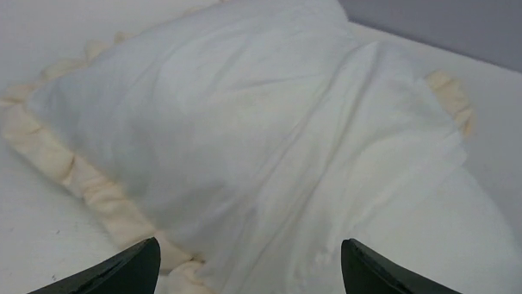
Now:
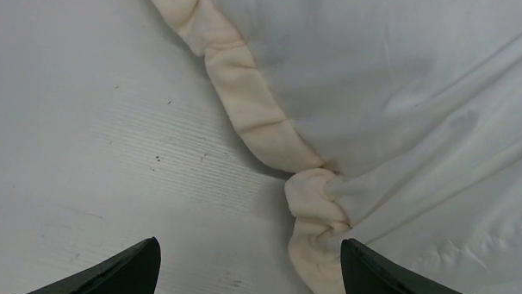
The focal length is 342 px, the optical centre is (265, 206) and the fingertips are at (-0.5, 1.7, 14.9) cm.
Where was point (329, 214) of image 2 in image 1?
out of view
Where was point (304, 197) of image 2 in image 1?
[179, 287]
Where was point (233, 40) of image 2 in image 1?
[104, 183]
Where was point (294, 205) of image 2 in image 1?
out of view
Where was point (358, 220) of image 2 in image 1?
[219, 292]
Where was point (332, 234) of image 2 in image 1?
out of view
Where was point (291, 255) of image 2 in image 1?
out of view
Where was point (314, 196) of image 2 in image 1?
[187, 284]
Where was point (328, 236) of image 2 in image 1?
out of view
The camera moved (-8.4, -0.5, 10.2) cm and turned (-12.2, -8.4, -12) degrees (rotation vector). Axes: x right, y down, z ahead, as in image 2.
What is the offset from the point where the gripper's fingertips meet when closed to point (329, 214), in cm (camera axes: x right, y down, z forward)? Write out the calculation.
In image 1: out of view, so can't triangulate
Estimated depth ≈ 28.3 cm
Right of the camera = (x − centre x) × depth / focal length = (329 − 265) × 28.3 / 342 = 5.3 cm
Down from the camera = (y − centre y) × depth / focal length = (214 − 206) × 28.3 / 342 = 0.7 cm
Offset = (right, down, depth) − fingertips = (5.3, 0.7, 28.3) − (-0.5, 1.7, 14.9) = (5.8, -1.0, 13.4) cm
Between the fingers? no
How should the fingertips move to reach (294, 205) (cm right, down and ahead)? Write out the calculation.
In image 1: out of view, so can't triangulate
Estimated depth ≈ 28.2 cm
Right of the camera = (x − centre x) × depth / focal length = (294 − 265) × 28.2 / 342 = 2.4 cm
Down from the camera = (y − centre y) × depth / focal length = (205 − 206) × 28.2 / 342 = -0.1 cm
Offset = (right, down, depth) − fingertips = (2.4, -0.1, 28.2) − (-0.5, 1.7, 14.9) = (2.9, -1.8, 13.3) cm
Between the fingers? no
